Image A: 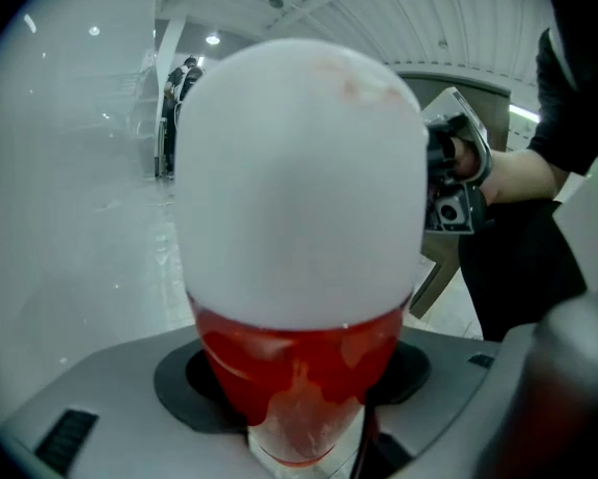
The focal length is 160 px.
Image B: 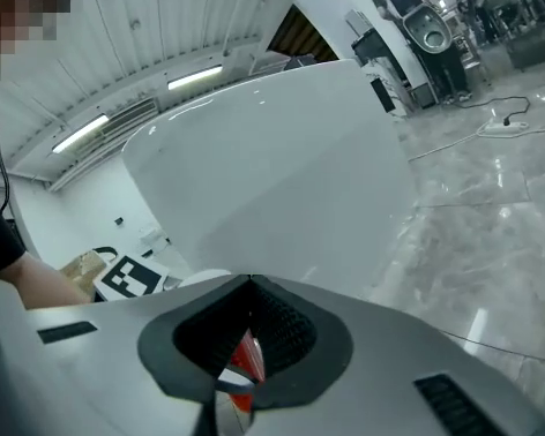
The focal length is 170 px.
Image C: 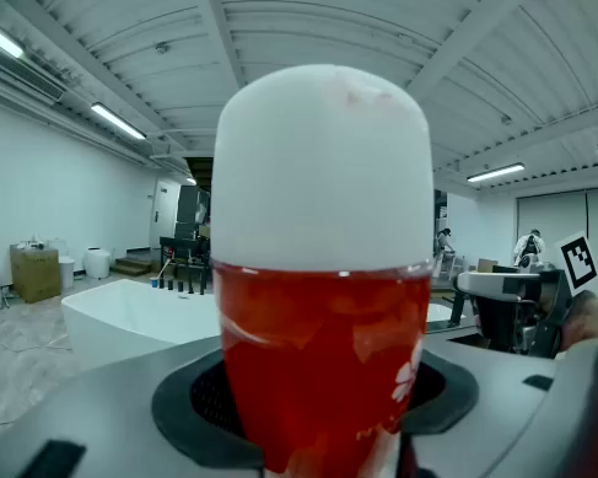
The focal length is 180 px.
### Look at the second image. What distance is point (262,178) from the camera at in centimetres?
~30.2 centimetres

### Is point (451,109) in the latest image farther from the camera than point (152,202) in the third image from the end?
Yes

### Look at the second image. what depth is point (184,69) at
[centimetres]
~238.0 centimetres

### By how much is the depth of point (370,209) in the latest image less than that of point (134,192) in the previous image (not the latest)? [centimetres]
319.0 centimetres

